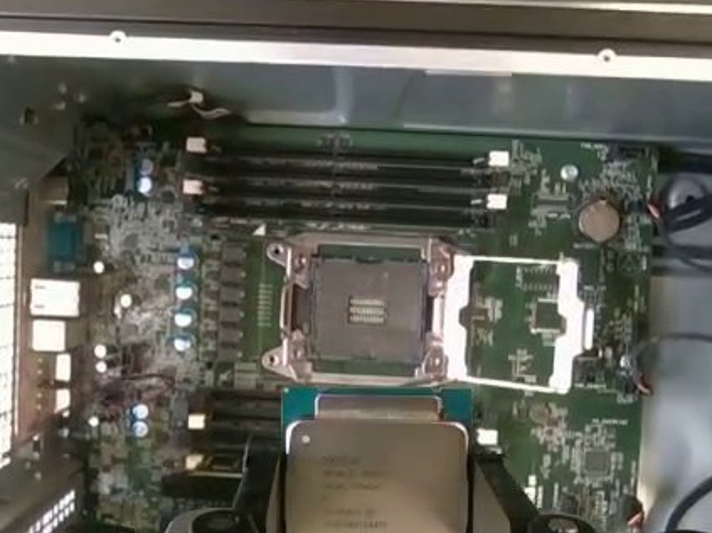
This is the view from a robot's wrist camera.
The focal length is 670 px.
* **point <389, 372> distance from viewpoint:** 34.2 centimetres.
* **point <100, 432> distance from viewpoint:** 34.0 centimetres.
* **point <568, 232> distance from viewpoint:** 34.5 centimetres.
